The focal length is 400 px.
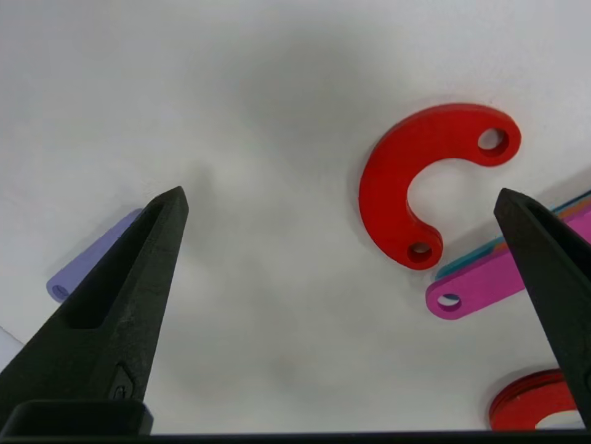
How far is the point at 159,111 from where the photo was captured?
0.163 m

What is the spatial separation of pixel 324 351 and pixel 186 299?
3.14 inches

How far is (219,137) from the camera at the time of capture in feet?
0.535

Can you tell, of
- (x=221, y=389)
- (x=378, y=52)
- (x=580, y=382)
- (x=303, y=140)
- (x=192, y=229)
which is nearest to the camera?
(x=580, y=382)

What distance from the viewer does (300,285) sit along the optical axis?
0.634 ft

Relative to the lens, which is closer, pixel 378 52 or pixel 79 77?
pixel 378 52

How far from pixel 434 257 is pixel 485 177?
0.037 metres

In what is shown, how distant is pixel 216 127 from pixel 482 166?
4.10 inches

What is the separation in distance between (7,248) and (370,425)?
23.5 centimetres

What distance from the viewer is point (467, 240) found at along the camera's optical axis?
0.160 metres

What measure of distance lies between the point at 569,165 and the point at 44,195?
23.3 cm

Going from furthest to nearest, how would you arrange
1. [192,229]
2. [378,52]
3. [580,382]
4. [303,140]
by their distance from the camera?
1. [192,229]
2. [303,140]
3. [378,52]
4. [580,382]

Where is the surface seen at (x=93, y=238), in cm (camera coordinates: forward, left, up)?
(21.1, 10.5, -0.9)

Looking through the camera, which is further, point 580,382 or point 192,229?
point 192,229

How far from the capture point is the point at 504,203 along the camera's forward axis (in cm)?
11.3

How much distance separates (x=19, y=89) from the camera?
17.4 centimetres

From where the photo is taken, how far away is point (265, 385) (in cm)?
24.1

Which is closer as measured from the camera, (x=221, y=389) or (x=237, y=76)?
(x=237, y=76)

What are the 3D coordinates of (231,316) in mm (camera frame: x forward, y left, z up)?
(216, 34, -51)

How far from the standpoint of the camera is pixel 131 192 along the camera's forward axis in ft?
0.618

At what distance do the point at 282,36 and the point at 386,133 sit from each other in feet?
0.164

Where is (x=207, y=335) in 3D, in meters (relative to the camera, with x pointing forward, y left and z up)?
(0.229, 0.050, -0.064)

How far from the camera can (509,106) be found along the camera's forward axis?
132 mm
